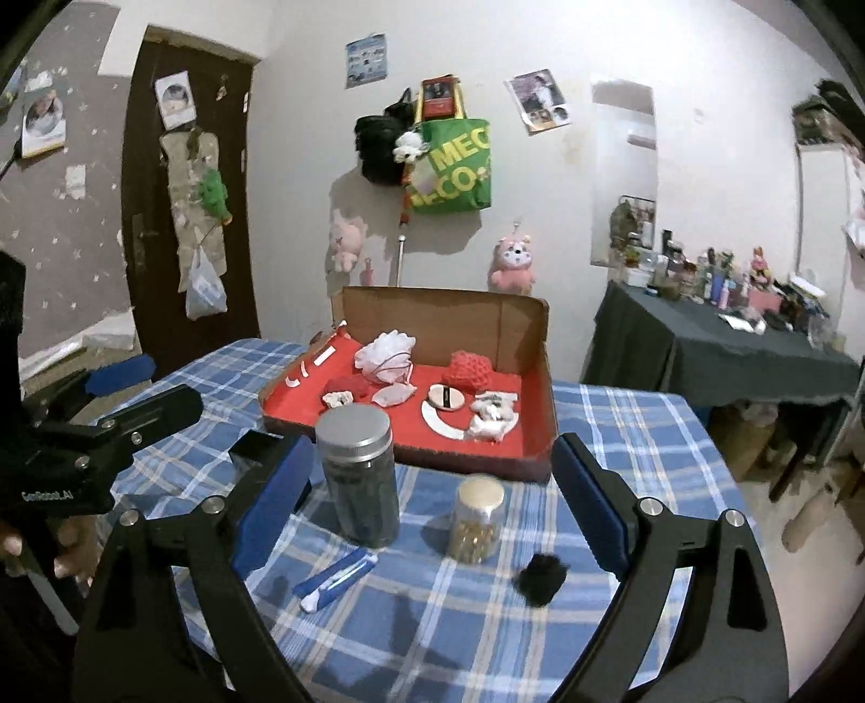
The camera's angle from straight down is 66°.
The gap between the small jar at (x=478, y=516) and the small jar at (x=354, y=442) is 0.047m.
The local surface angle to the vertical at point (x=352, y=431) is 87°.
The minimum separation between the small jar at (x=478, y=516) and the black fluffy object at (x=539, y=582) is 0.029m.
